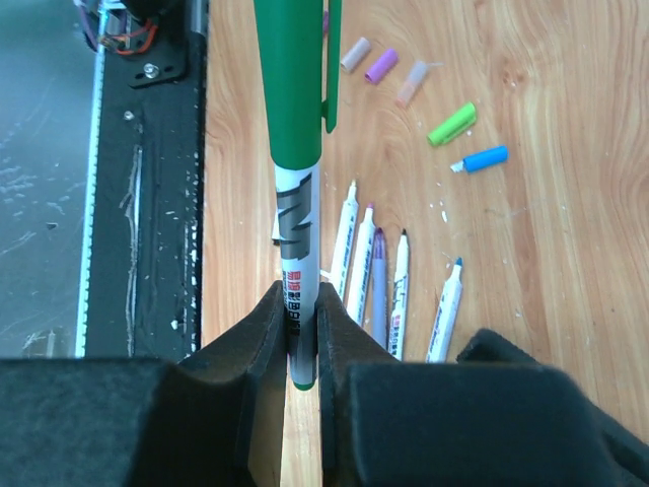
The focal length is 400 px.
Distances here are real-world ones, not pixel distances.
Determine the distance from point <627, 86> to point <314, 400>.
33.1 centimetres.

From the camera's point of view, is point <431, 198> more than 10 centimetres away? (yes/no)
Yes.

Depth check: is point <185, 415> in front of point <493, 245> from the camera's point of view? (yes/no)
Yes.

